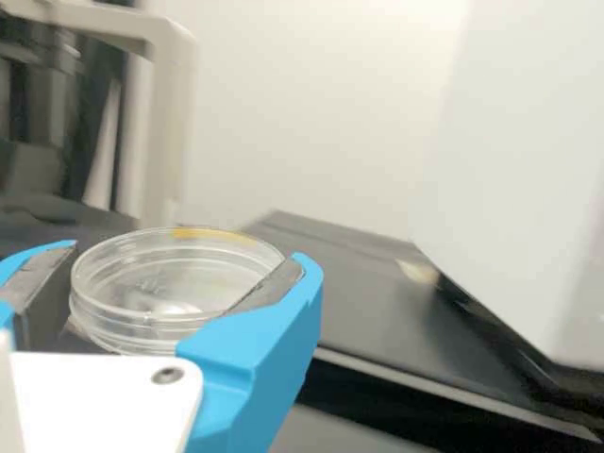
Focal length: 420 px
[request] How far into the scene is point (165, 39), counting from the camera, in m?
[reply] Estimated at 0.337m.
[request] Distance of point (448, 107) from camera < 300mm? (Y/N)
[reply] N
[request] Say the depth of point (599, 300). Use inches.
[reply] Maybe 11.3in.
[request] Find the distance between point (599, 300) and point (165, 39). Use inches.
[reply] Somewhere around 14.5in.
